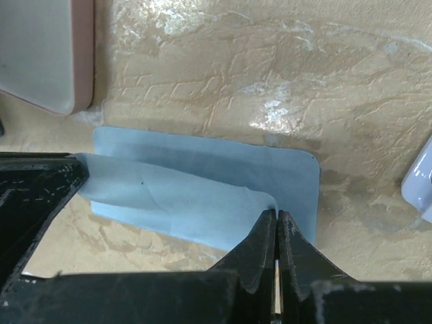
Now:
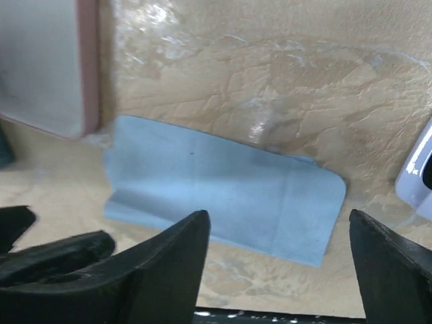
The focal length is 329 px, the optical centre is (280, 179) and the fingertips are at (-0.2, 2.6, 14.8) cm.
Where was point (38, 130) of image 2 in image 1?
[28, 103]
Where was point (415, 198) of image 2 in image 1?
[421, 201]
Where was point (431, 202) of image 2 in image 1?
out of view
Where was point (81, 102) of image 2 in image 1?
[73, 75]
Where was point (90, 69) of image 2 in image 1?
[84, 42]
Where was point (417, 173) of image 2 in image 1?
[425, 175]
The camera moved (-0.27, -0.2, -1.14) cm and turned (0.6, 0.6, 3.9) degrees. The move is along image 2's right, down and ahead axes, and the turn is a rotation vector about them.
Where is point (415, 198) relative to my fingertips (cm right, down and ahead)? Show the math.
In image 1: (421, 201)
Lens distortion: small
With the camera's turn undone = (421, 201) rotated by (-0.6, -0.6, -3.9) degrees = (418, 195)
Disparity in x = 418 - 415 = 3 px, too small to triangulate
Depth by eye ≈ 15.8 cm
Right of the camera = (x - centre x) * depth / focal length = (415 - 280) * 15.8 / 329 = 6.5 cm
Down from the camera = (y - centre y) * depth / focal length = (198 - 179) * 15.8 / 329 = 0.9 cm
Offset = (right, down, depth) - fingertips = (6.5, 0.9, 15.8) - (-0.2, 2.6, 14.8) = (6.7, -1.7, 1.0) cm
Between the fingers? no
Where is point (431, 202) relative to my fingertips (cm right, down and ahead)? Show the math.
In image 1: out of view, so can't triangulate
Depth by eye ≈ 14.7 cm
Right of the camera = (x - centre x) * depth / focal length = (431 - 280) * 14.7 / 329 = 6.7 cm
Down from the camera = (y - centre y) * depth / focal length = (202 - 179) * 14.7 / 329 = 1.0 cm
Offset = (right, down, depth) - fingertips = (6.7, 1.0, 14.7) - (-0.2, 2.6, 14.8) = (6.9, -1.6, -0.1) cm
Between the fingers? no
